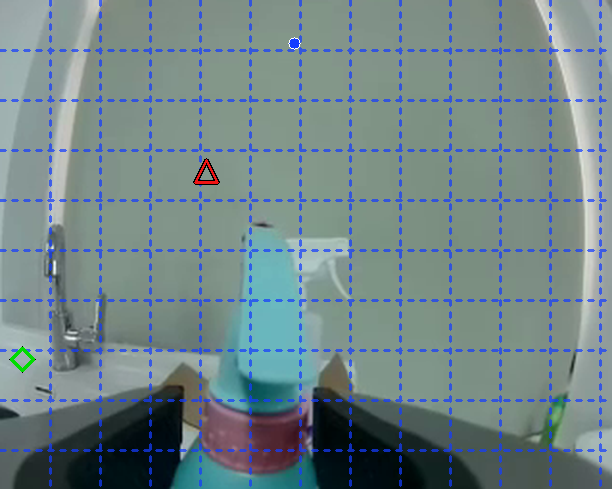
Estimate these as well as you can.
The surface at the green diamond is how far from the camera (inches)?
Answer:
14.3 in
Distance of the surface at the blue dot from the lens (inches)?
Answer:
27.6 in
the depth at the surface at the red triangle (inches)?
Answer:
26.5 in
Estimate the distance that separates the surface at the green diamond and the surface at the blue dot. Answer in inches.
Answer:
38.8 in
